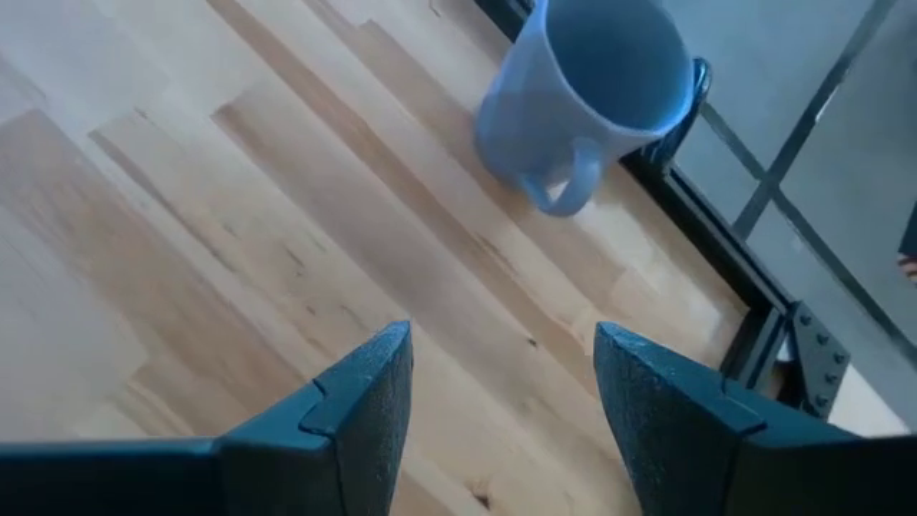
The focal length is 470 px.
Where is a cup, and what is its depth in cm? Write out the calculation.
Location: (562, 91)
Endpoints: (523, 28), (629, 150)
Size in pixels = √((629 - 523)² + (150 - 28)²) = 162 px
Actual size ≈ 7.4 cm
Depth = focal length × actual size / size in pixels = 470 × 7.4 / 162 = 21.5 cm
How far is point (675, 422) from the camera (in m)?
0.072
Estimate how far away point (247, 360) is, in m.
0.218
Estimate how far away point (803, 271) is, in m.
1.751
